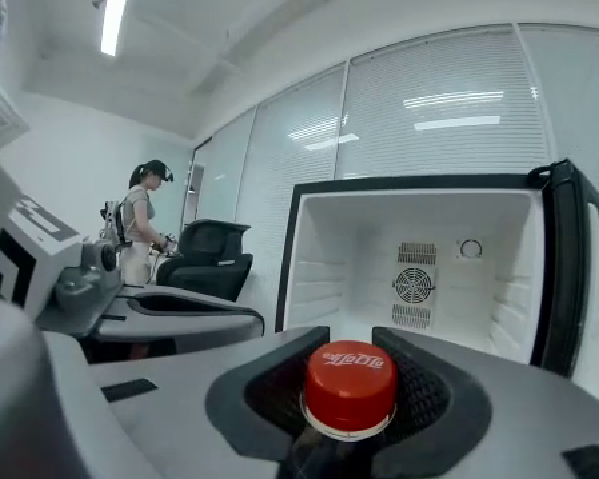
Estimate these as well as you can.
Camera-to-red cap at (350, 390) range? In centimetres, please.
=> ~6.0 centimetres
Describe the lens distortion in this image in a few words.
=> Curved, wide-angle fisheye look
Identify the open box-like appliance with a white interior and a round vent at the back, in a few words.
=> A small fridge
How far away from the viewer does the small black fridge at (435, 275) sit? In centimetres, please.
=> ~37.6 centimetres
Can you estimate how far the small black fridge at (435, 275) is from the red cap at (350, 390)? In centimetres, please.
=> ~42.3 centimetres
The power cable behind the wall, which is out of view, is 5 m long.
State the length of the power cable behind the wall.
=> The power cable behind the wall is 5 m long.
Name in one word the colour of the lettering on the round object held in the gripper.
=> White
Give me the range from the camera to point (187, 247). In centimetres, please.
=> ~77.5 centimetres
